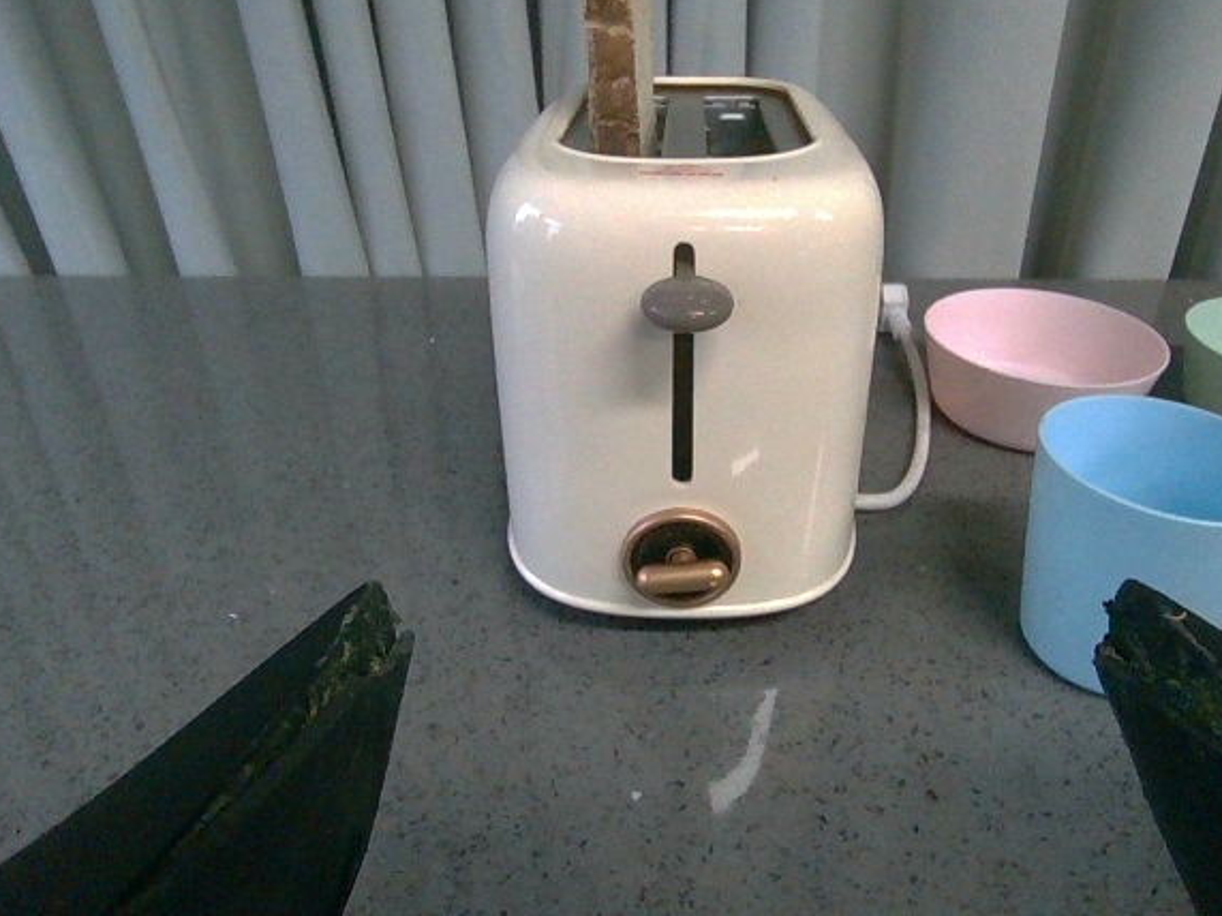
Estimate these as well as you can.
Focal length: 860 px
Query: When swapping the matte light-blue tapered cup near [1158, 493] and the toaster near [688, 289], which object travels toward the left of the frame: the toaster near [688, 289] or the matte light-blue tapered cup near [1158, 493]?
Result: the matte light-blue tapered cup
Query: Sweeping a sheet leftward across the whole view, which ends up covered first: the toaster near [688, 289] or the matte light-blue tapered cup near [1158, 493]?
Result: the matte light-blue tapered cup
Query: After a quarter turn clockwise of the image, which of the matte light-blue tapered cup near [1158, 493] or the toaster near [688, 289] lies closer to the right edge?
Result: the toaster
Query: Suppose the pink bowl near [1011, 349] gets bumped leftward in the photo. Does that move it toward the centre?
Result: yes
